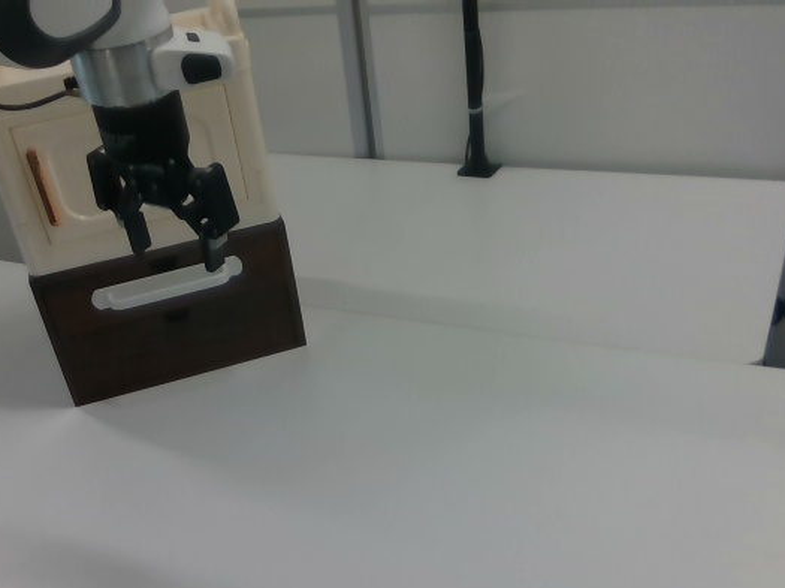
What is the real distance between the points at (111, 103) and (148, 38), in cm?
6.1
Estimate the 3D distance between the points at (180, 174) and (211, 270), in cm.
9.6
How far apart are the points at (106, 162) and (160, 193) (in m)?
0.077
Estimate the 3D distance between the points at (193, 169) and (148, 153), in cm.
4.2
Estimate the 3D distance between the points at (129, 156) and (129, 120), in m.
0.033
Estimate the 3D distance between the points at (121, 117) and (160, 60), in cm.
5.9
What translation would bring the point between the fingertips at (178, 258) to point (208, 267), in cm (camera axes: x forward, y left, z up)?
-3.3, -3.4, -1.2
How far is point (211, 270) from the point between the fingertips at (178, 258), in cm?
5.0
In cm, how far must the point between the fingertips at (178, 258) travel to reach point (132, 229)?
5.2
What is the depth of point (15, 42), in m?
0.630
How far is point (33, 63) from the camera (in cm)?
65.0
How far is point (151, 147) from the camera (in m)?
0.772
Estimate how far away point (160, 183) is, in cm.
80.6
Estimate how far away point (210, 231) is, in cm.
82.1
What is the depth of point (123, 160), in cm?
78.0
